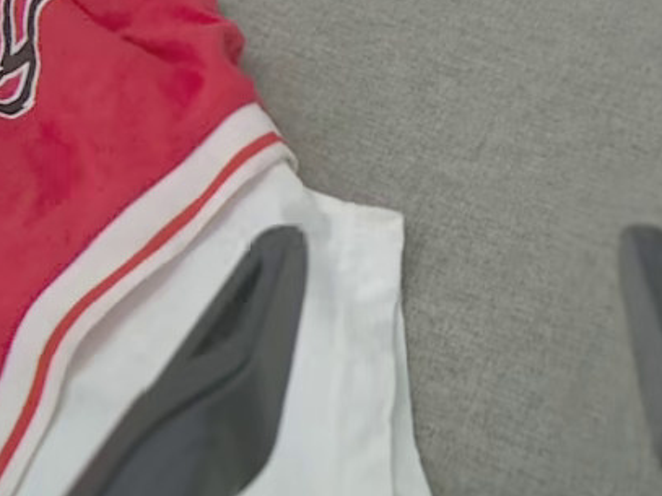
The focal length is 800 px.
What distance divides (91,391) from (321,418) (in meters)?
0.062

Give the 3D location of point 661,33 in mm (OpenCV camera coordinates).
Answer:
(125, -82, 282)

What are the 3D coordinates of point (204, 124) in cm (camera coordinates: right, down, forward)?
(-3.5, -3.6, 23.3)

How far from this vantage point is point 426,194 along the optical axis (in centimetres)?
24.7

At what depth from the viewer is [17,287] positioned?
0.236 metres

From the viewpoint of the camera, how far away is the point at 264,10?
29.8 cm

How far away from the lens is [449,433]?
20.9 cm

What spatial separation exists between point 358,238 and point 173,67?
85 millimetres

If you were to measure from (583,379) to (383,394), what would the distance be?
5.6cm

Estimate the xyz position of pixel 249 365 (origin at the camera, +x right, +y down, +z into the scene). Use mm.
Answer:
(-8, 12, 86)

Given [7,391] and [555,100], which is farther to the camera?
[555,100]

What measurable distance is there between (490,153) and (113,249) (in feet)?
0.387

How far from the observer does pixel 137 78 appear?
0.832 ft

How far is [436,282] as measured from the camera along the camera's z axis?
0.231 meters

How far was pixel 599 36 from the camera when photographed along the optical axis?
0.282 metres

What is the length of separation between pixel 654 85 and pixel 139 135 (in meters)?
0.174

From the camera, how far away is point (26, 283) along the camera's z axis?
0.235 metres

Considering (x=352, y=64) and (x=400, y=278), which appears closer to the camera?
(x=400, y=278)

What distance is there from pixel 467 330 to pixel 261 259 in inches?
5.21

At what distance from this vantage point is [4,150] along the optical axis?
0.865 ft
